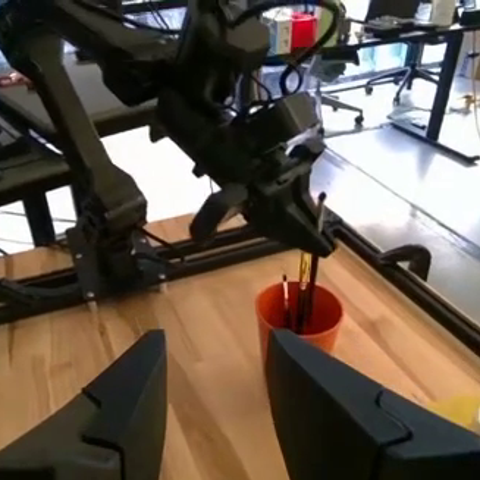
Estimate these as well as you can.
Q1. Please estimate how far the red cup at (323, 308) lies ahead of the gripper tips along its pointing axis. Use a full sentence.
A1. Depth-wise, along the approach, the red cup at (323, 308) lies in front of the fingers by 0.356 metres.

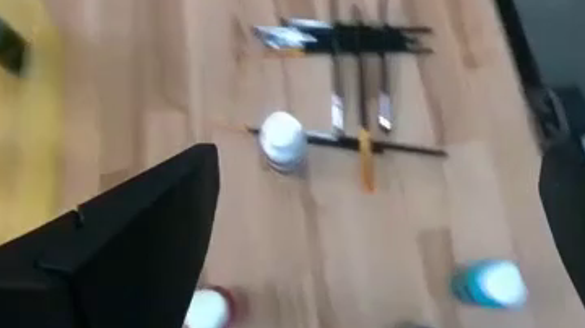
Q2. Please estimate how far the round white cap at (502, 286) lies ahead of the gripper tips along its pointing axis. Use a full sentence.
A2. Depth-wise, along the approach, the round white cap at (502, 286) lies in front of the fingers by 0.193 metres.

